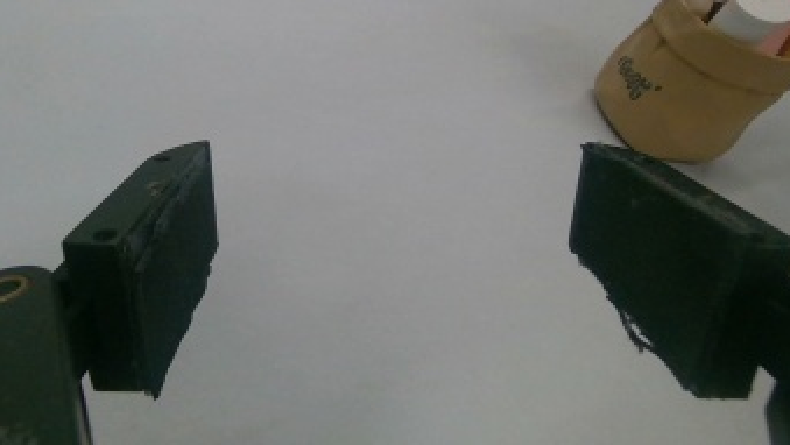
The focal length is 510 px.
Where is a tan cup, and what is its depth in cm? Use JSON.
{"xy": [686, 82], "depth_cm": 26.0}
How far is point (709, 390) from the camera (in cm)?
7.0
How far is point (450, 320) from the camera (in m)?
0.191
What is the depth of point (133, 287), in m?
0.065
